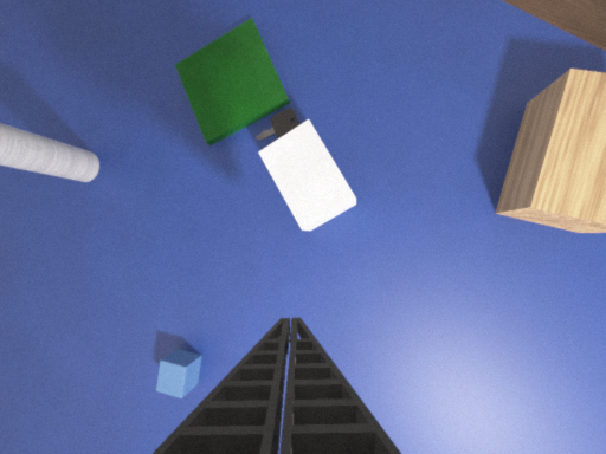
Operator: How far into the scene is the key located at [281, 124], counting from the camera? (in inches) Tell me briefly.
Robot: Roughly 9.9 in.
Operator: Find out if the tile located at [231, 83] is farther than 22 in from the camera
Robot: no
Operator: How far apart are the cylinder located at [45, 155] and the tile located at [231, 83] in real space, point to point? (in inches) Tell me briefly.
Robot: 7.0 in or so.
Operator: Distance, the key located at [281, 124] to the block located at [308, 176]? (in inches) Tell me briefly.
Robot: Roughly 2.9 in.
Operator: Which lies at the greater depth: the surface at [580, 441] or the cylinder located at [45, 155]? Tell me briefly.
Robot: The cylinder located at [45, 155] lies farther out.
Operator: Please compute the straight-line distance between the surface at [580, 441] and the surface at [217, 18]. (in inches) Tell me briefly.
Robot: My estimate is 18.6 in.
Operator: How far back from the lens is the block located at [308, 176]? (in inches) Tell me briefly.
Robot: 8.3 in, roughly.
